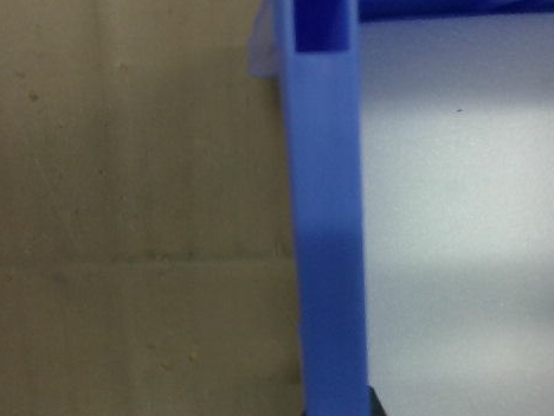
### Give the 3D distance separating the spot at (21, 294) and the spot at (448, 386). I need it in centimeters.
19.7 cm

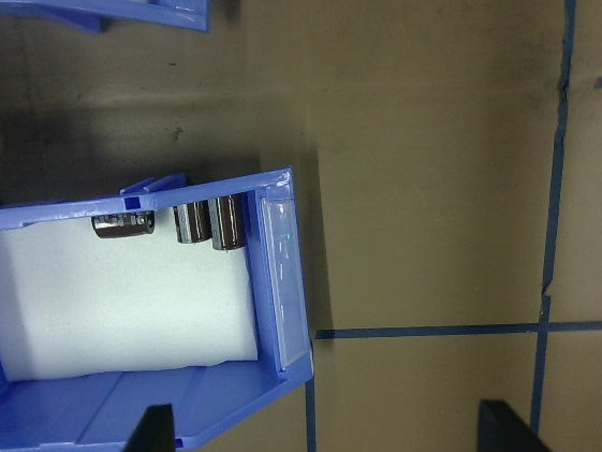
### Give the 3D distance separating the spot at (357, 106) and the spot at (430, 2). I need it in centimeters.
10.7 cm

